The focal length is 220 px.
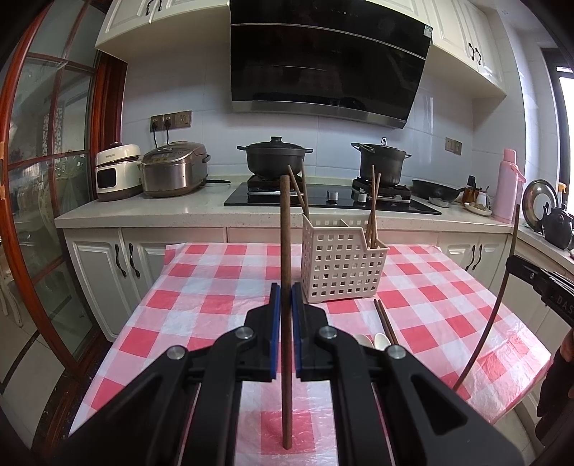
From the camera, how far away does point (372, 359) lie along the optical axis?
0.065 meters

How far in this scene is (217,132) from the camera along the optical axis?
1.035 metres

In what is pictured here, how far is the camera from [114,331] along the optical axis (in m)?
0.776

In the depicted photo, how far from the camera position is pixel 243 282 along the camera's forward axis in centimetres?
45.0

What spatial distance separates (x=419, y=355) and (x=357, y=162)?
108.2 centimetres

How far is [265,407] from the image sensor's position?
199 millimetres

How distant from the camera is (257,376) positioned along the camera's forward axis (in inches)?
2.45

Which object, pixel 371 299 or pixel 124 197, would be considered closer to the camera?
pixel 371 299

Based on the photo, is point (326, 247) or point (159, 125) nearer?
point (326, 247)

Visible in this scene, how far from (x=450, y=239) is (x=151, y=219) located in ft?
3.460

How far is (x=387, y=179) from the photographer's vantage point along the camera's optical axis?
2.683ft

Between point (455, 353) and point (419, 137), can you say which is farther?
point (419, 137)

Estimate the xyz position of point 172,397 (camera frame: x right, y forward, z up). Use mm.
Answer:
(-32, 43, -45)

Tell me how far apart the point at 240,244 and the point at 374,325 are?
1.396 ft

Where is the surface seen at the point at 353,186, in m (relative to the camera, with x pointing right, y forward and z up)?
(0.314, 0.991, 0.233)

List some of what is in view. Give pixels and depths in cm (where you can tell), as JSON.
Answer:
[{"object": "counter", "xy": [179, 208], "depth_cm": 62.6}, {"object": "glass door", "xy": [43, 179]}, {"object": "pink flask", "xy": [508, 186]}, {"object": "white slotted basket", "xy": [341, 267], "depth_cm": 36.7}, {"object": "brown wooden chopstick", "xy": [285, 229]}]

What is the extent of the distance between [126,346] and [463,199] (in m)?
1.519

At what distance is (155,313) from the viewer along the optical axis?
1.085ft
